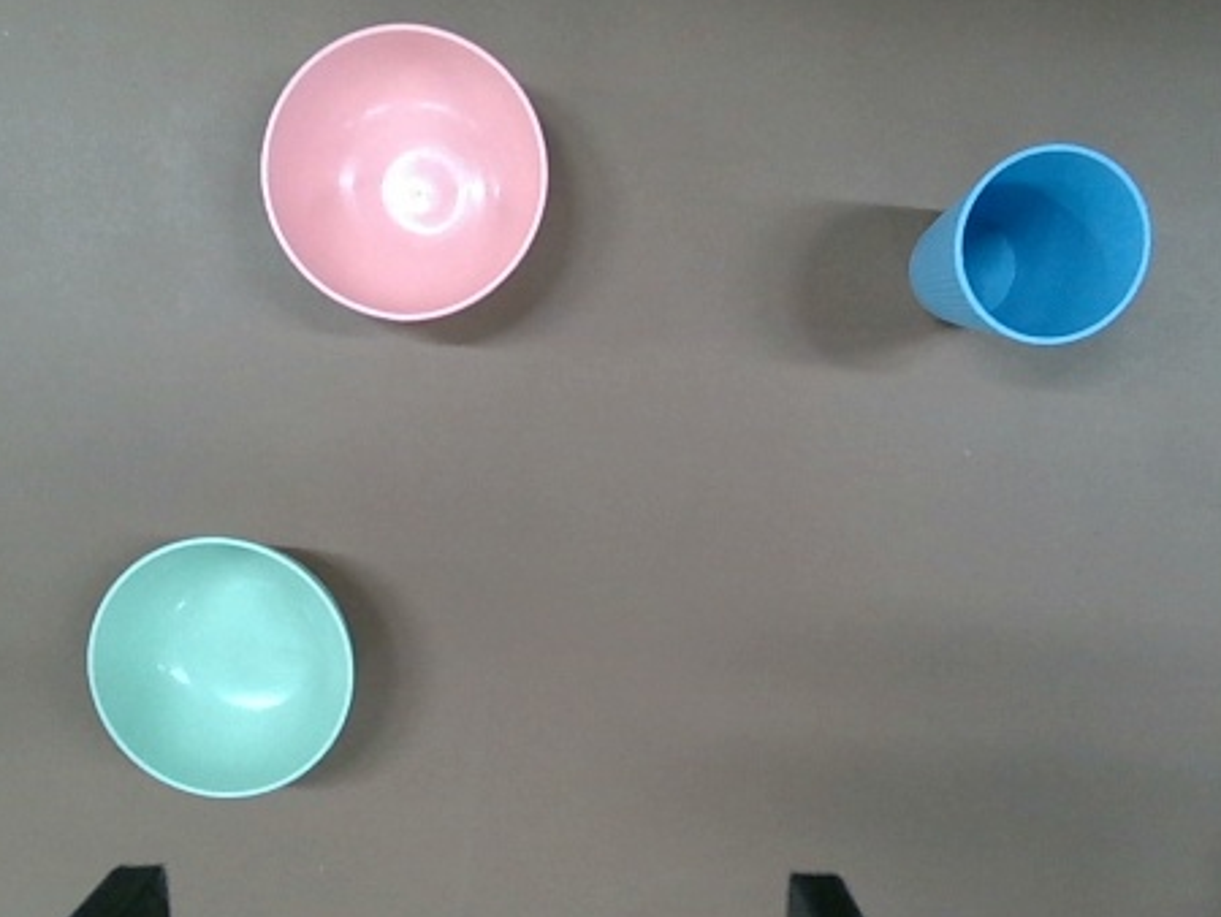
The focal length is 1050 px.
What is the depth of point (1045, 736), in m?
0.575
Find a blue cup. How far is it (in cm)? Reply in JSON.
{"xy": [1035, 259], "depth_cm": 52.2}
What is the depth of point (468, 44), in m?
0.488
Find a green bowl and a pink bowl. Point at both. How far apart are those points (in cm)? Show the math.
Green bowl: at (221, 679), depth ≈ 57.7 cm
Pink bowl: at (402, 150), depth ≈ 53.0 cm
Difference in the image plane ≈ 29.5 cm
Depth difference = 57.7 - 53.0 = 4.7 cm
Straight-line distance = √(difference in the image plane² + depth difference²) = √(29.5² + 4.7²) = 29.9 cm
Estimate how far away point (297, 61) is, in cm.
53.6
